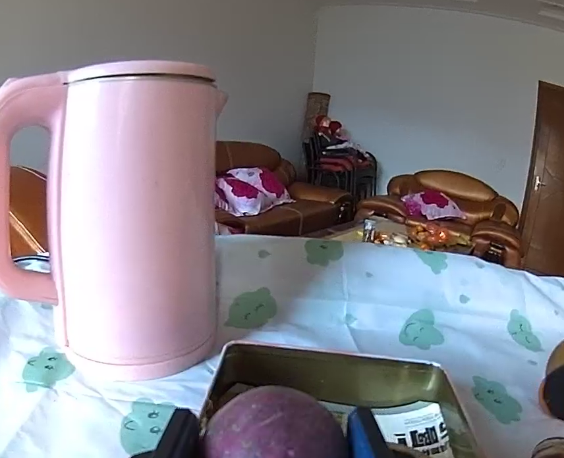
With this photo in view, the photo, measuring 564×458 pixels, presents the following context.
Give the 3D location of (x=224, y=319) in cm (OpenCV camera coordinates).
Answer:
(-5.6, 8.7, 38.2)

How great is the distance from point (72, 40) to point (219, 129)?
1.609 meters

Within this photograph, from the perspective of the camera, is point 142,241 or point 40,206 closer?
point 142,241

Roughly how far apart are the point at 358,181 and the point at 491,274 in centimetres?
386.8

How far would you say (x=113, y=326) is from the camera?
26.7 centimetres

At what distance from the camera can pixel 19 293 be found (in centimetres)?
25.0

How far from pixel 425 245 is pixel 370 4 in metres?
3.630

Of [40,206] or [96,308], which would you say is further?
[40,206]

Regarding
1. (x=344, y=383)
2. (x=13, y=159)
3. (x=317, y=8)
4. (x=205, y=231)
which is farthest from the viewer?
(x=317, y=8)

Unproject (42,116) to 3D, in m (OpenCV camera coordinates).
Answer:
(-0.161, -0.086, 0.236)

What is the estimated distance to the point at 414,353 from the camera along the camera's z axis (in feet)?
1.153

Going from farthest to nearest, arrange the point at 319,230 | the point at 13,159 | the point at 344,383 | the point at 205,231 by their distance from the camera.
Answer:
1. the point at 319,230
2. the point at 13,159
3. the point at 205,231
4. the point at 344,383

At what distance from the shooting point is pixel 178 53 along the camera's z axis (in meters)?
2.960

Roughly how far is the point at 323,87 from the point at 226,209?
285.0cm

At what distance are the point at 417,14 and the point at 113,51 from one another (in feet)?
11.033

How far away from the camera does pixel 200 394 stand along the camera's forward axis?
0.265m

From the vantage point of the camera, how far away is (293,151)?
4615 millimetres

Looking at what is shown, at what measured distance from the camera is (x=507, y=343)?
38.3 cm

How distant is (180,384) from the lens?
0.274m

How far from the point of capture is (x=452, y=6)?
12.278 ft

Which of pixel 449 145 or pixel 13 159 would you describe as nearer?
pixel 13 159

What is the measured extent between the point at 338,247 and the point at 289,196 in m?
3.034

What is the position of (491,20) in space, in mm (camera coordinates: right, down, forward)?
(2282, -2473, 3652)
